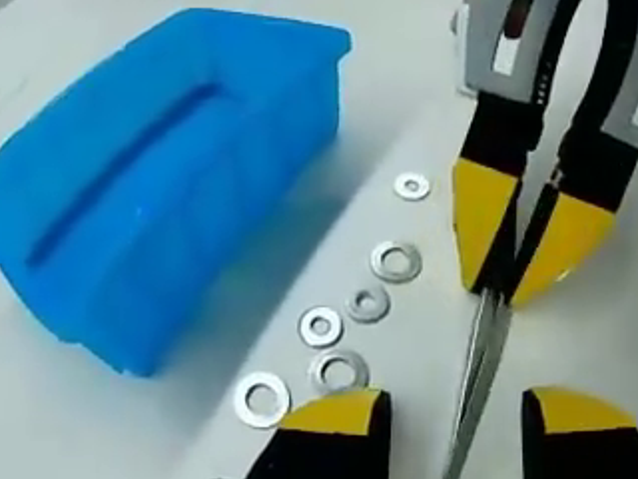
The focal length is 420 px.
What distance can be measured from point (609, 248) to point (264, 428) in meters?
0.15

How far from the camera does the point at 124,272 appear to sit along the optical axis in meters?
0.12

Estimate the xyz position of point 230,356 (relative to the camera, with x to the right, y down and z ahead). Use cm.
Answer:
(-3.3, 4.1, 14.5)

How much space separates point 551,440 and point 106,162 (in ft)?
0.76

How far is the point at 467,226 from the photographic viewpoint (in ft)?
0.42

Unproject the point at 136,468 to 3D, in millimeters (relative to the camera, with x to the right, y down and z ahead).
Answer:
(-70, 78, 122)

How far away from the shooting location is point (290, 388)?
0.14 m

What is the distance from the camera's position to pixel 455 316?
14.2 cm

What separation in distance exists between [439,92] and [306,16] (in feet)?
0.51

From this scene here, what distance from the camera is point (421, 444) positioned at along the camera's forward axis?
11.8 centimetres

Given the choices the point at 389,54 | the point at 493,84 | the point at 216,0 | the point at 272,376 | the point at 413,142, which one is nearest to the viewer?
the point at 493,84

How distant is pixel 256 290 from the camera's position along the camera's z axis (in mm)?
160

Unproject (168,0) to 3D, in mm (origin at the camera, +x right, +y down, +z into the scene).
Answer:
(-184, -244, 388)

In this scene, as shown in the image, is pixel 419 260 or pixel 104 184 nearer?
pixel 419 260

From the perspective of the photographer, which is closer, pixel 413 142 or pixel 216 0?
pixel 413 142

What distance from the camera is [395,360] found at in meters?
0.14

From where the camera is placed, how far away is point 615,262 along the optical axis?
0.14m

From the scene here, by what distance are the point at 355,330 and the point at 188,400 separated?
2.60 inches

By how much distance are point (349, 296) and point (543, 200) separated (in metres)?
0.08

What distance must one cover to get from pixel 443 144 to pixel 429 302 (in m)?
0.09

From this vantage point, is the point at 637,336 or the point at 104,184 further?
the point at 104,184

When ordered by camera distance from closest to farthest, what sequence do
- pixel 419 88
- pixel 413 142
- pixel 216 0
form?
pixel 413 142
pixel 419 88
pixel 216 0

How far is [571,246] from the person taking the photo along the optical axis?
11.5cm
